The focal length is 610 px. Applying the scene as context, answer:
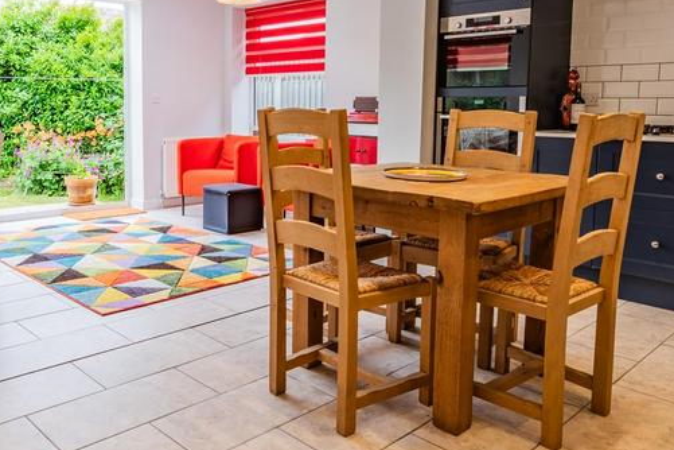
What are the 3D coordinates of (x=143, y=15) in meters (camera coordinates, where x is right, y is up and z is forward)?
(-2.11, 2.27, 6.22)

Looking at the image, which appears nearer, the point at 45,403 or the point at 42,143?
the point at 45,403

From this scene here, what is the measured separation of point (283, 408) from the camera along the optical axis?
229 cm

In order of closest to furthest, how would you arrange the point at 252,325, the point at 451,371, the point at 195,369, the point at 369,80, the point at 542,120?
the point at 451,371 < the point at 195,369 < the point at 252,325 < the point at 542,120 < the point at 369,80

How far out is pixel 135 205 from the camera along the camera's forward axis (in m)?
6.71

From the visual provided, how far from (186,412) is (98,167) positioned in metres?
5.95

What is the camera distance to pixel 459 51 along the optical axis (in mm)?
4432

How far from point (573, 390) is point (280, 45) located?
5.15 m

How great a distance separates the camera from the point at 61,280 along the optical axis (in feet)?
12.1

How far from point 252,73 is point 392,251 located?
16.0 feet

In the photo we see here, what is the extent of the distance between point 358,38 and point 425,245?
3779 millimetres

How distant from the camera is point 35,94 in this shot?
6.88 meters

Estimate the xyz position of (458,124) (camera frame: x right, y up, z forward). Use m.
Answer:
(0.58, 0.51, 3.09)

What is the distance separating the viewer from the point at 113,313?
3.16m

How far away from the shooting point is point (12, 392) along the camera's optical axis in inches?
89.1

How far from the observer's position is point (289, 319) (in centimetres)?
322

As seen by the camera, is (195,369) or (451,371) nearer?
(451,371)

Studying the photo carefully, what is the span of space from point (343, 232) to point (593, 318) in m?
2.06

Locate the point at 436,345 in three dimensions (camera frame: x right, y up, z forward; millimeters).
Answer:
(320, -399, 2202)

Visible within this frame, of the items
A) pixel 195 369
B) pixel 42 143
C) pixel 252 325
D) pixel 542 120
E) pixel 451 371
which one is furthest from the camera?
pixel 42 143

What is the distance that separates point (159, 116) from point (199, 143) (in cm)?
73

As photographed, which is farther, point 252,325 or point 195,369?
point 252,325

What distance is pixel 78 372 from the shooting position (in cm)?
246
